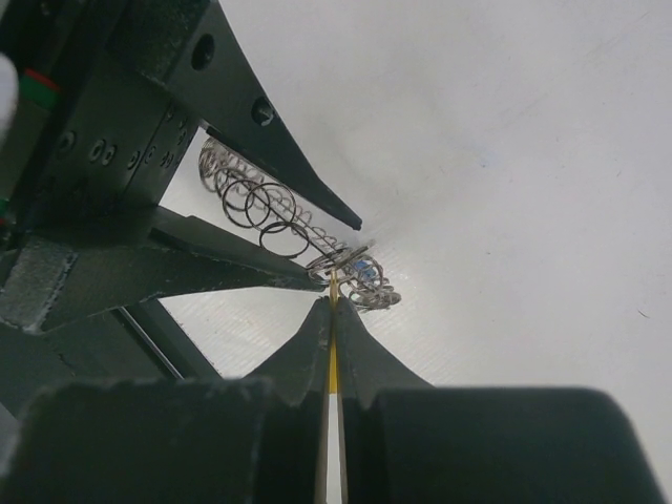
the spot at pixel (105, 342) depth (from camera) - 0.363 m
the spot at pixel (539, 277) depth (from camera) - 0.390 m
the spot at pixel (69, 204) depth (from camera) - 0.094 m
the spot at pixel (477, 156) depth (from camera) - 0.371 m
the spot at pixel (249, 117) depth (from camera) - 0.110 m
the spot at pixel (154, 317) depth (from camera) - 0.367 m
